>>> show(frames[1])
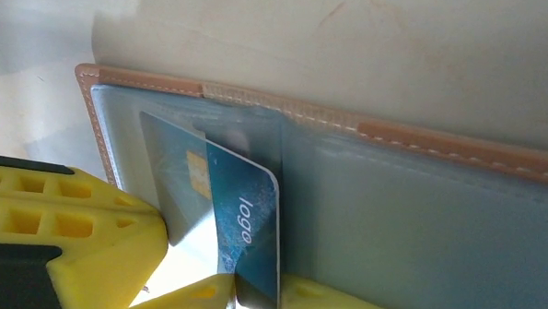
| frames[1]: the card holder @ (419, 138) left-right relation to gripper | right |
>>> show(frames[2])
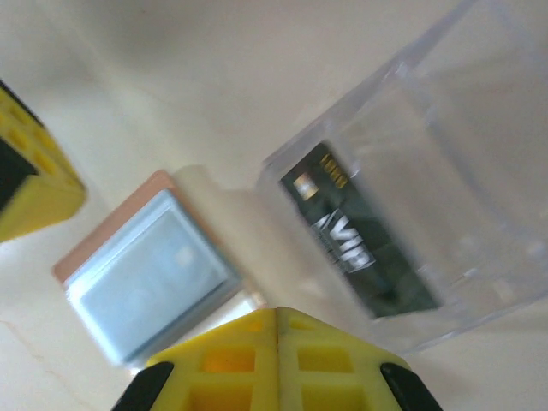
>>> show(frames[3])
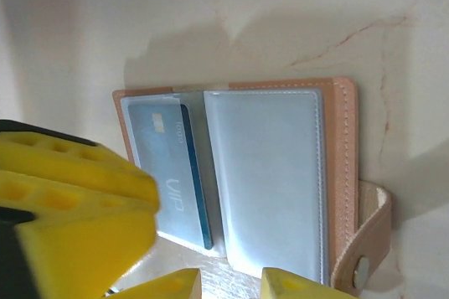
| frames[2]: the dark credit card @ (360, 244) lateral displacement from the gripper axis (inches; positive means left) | -1.5 |
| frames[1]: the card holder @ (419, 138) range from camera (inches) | 2.5 |
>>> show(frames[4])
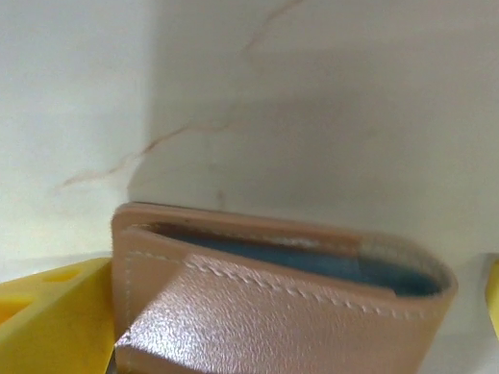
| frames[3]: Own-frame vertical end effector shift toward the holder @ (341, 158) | up |
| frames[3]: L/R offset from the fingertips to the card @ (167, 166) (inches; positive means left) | 1.5 |
